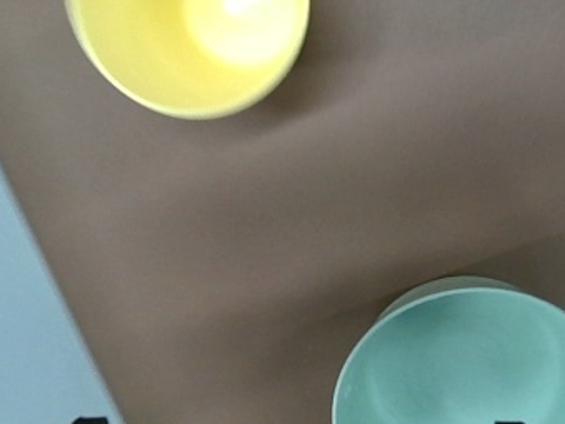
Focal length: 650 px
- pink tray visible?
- No
